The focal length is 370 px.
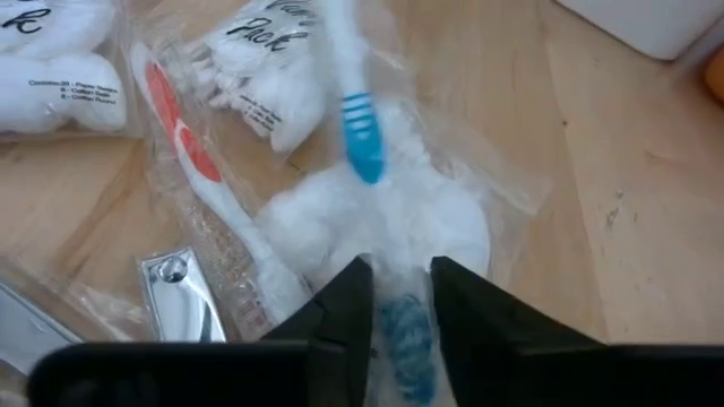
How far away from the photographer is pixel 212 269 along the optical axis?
118mm

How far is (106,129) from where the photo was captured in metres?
0.139

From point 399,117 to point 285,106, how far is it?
0.046 meters

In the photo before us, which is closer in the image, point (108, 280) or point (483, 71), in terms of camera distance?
point (108, 280)

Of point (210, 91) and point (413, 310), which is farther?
point (210, 91)

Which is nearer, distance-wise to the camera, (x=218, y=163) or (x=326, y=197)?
(x=326, y=197)

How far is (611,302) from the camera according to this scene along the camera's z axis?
0.477 feet

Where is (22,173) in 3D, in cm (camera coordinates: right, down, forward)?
(-12.1, -1.1, 12.8)

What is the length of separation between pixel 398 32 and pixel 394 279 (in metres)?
0.175

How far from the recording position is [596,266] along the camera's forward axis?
154 mm

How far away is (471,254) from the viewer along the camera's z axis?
4.92 inches

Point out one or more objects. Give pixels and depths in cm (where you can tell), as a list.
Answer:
- silver nail clipper (182, 296): 10.8 cm
- blue-and-white toothbrush (353, 103)
- wrapped red-and-white toothbrush (209, 187): 13.4 cm
- clear wrapper (402, 329)

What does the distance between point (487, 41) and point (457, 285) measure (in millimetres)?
211

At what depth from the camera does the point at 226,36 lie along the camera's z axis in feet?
0.533

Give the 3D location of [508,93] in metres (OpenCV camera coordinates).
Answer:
(0.084, -0.065, 0.212)

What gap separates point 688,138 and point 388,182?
8.32 inches

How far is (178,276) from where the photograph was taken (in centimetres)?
11.2

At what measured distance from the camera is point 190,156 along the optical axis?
0.461 feet
